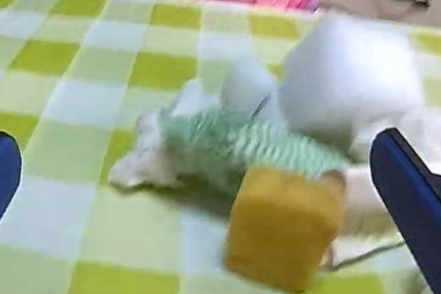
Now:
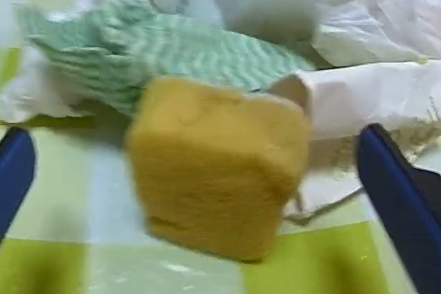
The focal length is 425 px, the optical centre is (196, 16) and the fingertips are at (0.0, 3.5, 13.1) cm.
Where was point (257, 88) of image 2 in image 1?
[313, 174]
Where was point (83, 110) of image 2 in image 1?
[181, 183]
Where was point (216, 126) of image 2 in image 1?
[293, 193]
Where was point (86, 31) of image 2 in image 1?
[205, 128]
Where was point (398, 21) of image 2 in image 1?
[410, 135]
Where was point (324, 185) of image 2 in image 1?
[350, 245]
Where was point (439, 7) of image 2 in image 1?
out of view
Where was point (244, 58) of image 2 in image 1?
[305, 154]
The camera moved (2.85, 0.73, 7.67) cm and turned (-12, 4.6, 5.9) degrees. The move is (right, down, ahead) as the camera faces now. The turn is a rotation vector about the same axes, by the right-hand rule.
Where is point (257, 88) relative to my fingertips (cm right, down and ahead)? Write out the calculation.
In image 1: (313, 174)
Lens distortion: too large to triangulate
Depth ≈ 14.4 cm
Right of the camera = (x - centre x) * depth / focal length = (257 - 196) * 14.4 / 425 = 2.1 cm
Down from the camera = (y - centre y) * depth / focal length = (88 - 16) * 14.4 / 425 = 2.4 cm
Offset = (right, down, depth) - fingertips = (2.1, 2.4, 14.4) - (0.0, 3.5, 13.1) = (2.1, -1.1, 1.3) cm
Would the fingertips close on that exact spot? no
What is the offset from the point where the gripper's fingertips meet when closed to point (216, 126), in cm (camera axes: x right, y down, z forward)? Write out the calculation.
In image 1: (293, 193)
Lens distortion: too large to triangulate
Depth ≈ 11.0 cm
Right of the camera = (x - centre x) * depth / focal length = (216 - 196) * 11.0 / 425 = 0.5 cm
Down from the camera = (y - centre y) * depth / focal length = (126 - 16) * 11.0 / 425 = 2.8 cm
Offset = (right, down, depth) - fingertips = (0.5, 2.8, 11.0) - (0.0, 3.5, 13.1) = (0.5, -0.7, -2.1) cm
Would the fingertips close on that exact spot? maybe
